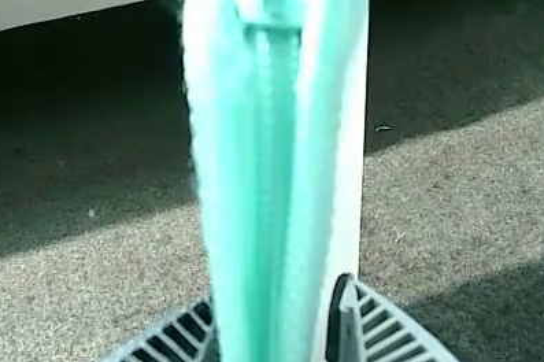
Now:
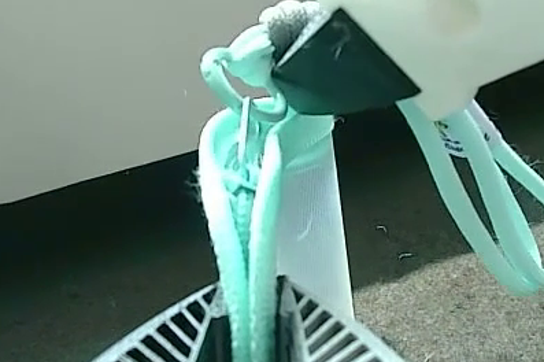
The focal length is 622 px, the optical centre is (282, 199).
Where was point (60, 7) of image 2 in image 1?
out of view
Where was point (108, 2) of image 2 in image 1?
out of view
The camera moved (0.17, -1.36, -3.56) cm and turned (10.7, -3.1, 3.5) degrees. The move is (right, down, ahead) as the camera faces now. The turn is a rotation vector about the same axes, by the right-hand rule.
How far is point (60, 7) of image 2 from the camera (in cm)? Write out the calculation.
In image 1: out of view, so can't triangulate
Estimated depth ≈ 43.2 cm
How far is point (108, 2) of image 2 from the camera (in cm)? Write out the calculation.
In image 1: out of view, so can't triangulate
Estimated depth ≈ 44.2 cm
